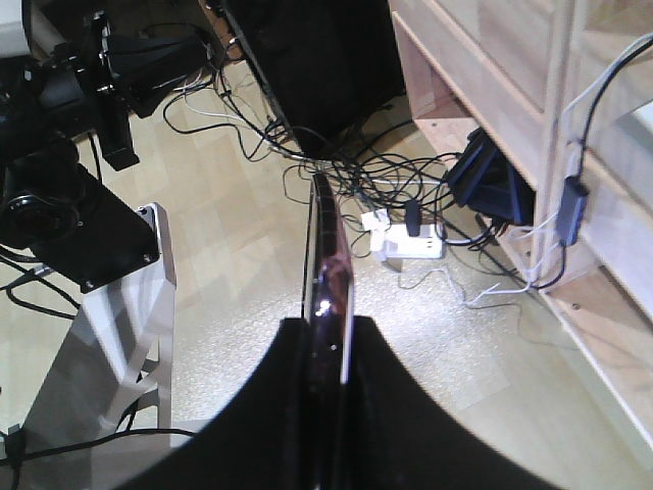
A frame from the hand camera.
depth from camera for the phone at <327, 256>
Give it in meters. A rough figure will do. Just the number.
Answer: 0.1
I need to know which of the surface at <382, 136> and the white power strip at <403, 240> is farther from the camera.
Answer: surface at <382, 136>
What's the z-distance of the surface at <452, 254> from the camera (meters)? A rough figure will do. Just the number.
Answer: 1.3
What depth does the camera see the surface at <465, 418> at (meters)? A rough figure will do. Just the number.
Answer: 1.1
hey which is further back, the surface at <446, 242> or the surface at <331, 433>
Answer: surface at <446, 242>
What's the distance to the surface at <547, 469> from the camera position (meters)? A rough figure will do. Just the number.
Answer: 1.0
